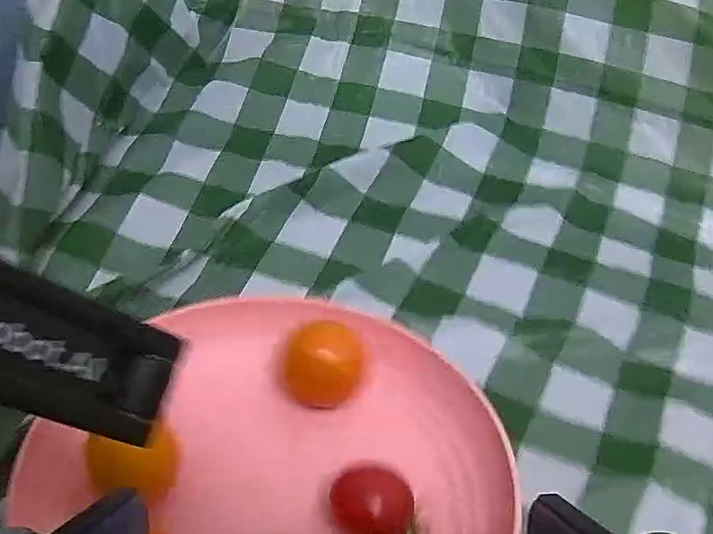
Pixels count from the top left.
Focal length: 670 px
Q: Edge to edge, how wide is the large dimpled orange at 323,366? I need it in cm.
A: Somewhere near 3.5 cm.
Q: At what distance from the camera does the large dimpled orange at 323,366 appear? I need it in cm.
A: Roughly 28.2 cm from the viewpoint.
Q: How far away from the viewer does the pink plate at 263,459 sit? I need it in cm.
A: Depth: 27.7 cm.
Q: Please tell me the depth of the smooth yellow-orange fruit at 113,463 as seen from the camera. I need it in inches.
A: I'd estimate 9.6 in.
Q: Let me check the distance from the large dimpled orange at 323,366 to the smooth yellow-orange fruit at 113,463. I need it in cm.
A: Approximately 9.5 cm.
